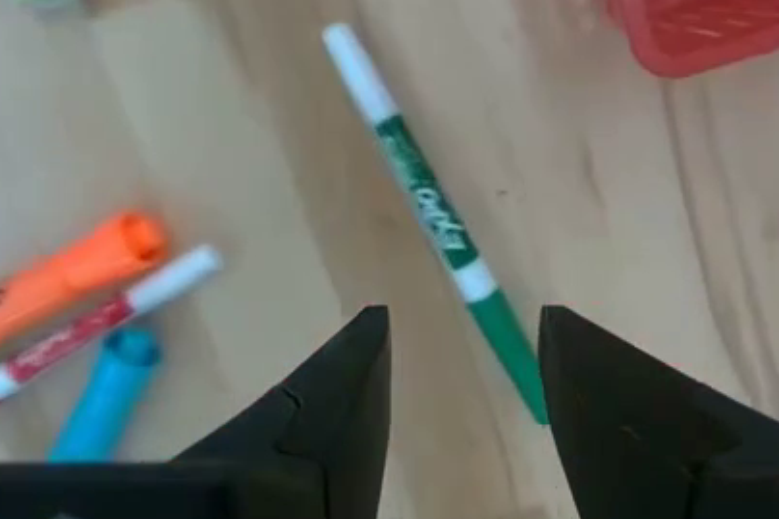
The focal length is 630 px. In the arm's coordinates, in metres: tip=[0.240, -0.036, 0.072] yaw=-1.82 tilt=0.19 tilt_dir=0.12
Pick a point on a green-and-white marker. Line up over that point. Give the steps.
Green-and-white marker: at (490, 311)
Spot straight below the gripper: (459, 236)
Error right in the image ≈ 0.009 m
Error up in the image ≈ -0.023 m
Image right, in the arm's axes = (cos(yaw), sin(yaw)) = (cos(-1.82), sin(-1.82)) = (-0.247, -0.969)
Image up, in the arm's axes = (-sin(yaw), cos(yaw)) = (0.969, -0.247)
Move = error right × image right + error up × image up = 0.009 × (-0.247, -0.969) + (-0.023) × (0.969, -0.247) = (-0.025, -0.003) m
Goal = tip + move = (0.240, -0.036) + (-0.025, -0.003) = (0.215, -0.039) m
Distance to move = √((-0.025)² + (-0.003)²) = 0.025 m
Already lined up (within 0.02 m)? 0.025 ≥ 0.02, so no
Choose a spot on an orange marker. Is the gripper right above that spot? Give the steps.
Orange marker: at (122, 247)
Spot straight below the gripper: (459, 236)
Error right in the image ≈ -0.100 m
Error up in the image ≈ -0.004 m
Image right, in the arm's axes = (cos(yaw), sin(yaw)) = (cos(-1.82), sin(-1.82)) = (-0.247, -0.969)
Image up, in the arm's axes = (-sin(yaw), cos(yaw)) = (0.969, -0.247)
Move = error right × image right + error up × image up = -0.100 × (-0.247, -0.969) + (-0.004) × (0.969, -0.247) = (0.021, 0.098) m
Goal = tip + move = (0.240, -0.036) + (0.021, 0.098) = (0.261, 0.062) m
Distance to move = √(0.021² + 0.098²) = 0.100 m
Lined up (within 0.02 m)? 0.100 ≥ 0.02, so no
